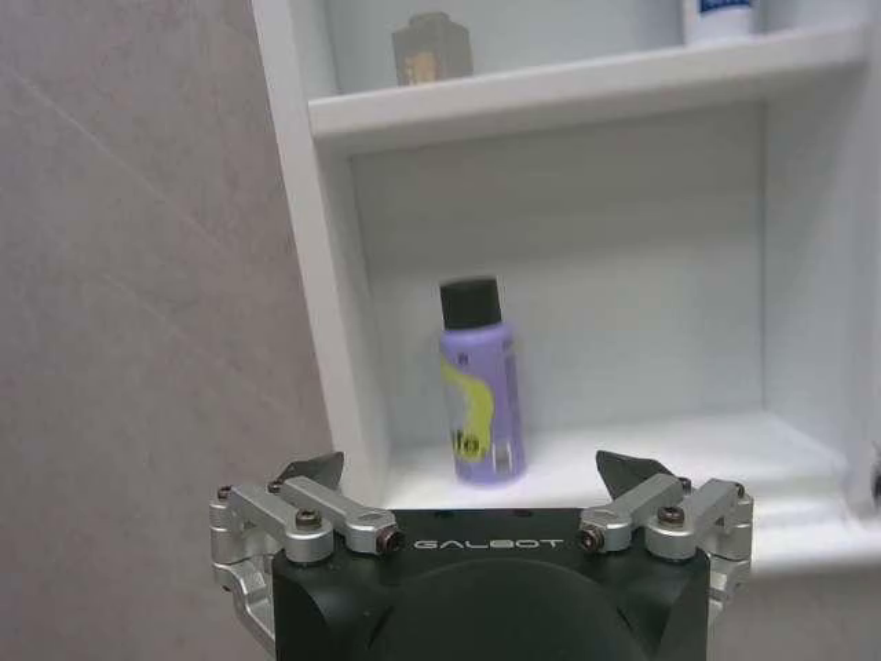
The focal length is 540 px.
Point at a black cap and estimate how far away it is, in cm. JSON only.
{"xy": [470, 302], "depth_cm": 30.1}
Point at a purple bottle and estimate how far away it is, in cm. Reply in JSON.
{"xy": [475, 340], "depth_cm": 30.1}
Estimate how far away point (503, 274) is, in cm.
36.5
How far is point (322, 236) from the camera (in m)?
0.27
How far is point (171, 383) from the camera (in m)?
0.40
